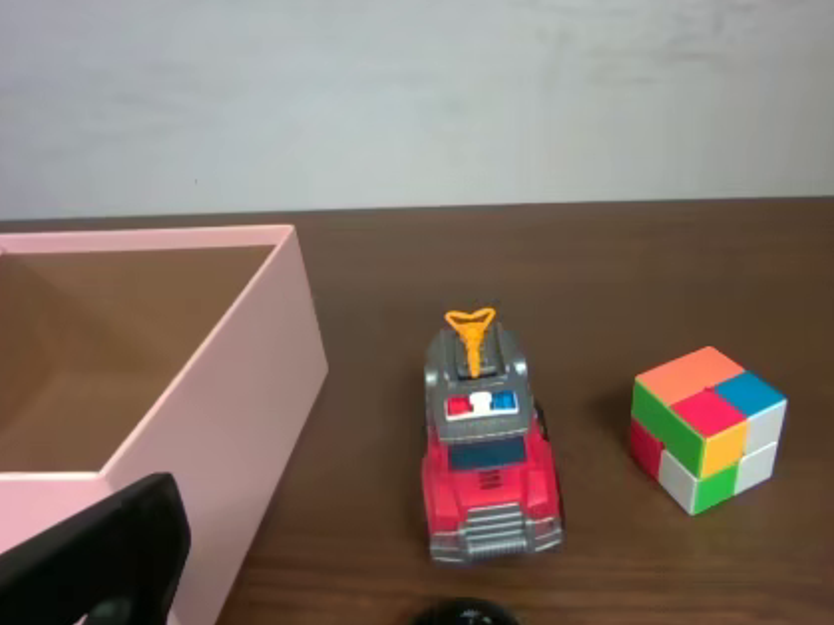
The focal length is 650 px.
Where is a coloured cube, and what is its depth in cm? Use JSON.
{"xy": [709, 413], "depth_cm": 28.5}
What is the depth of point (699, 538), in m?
0.287
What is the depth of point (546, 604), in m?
0.263
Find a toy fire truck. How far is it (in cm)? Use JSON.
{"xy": [492, 494], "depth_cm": 26.0}
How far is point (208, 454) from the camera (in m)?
0.257
